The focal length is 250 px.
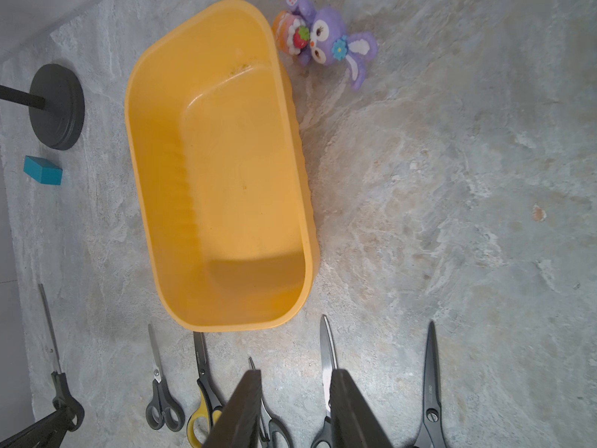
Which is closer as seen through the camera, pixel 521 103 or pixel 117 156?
pixel 521 103

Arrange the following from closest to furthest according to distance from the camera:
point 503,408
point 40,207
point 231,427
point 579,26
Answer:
1. point 231,427
2. point 579,26
3. point 503,408
4. point 40,207

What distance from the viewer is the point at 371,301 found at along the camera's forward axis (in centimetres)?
23.7

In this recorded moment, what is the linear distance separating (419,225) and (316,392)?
7.51 inches

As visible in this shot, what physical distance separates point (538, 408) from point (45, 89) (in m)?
0.686

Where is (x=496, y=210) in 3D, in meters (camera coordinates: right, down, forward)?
(0.156, -0.010, 0.200)

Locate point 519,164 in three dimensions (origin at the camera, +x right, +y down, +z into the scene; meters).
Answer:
(0.167, -0.041, 0.194)

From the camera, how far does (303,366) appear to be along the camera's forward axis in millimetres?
265

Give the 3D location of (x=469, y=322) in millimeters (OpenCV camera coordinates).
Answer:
(144, 77, 209)

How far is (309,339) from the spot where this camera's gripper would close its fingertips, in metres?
0.179

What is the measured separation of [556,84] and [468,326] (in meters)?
0.179

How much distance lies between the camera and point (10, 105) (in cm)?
46.5

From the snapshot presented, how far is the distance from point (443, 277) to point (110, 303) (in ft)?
1.491

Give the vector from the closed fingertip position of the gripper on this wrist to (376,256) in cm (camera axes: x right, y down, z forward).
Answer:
(7.3, -2.6, 14.1)

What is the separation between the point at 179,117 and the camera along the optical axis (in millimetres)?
301

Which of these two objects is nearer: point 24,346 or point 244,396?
point 244,396

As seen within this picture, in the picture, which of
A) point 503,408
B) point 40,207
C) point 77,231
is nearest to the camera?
point 503,408

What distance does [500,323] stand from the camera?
7.92 inches

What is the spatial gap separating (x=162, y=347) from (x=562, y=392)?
423 millimetres

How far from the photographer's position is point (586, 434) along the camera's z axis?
0.184 metres

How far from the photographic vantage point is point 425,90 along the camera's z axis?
0.215 metres

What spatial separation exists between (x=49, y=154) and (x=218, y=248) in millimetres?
378

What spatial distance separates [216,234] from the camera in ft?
0.966

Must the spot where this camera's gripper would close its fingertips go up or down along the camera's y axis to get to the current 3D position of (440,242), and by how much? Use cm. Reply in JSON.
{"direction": "up", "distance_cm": 4.0}

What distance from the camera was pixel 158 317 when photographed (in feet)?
1.130

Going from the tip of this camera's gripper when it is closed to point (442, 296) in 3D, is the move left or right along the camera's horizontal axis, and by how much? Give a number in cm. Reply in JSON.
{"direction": "right", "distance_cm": 12.5}
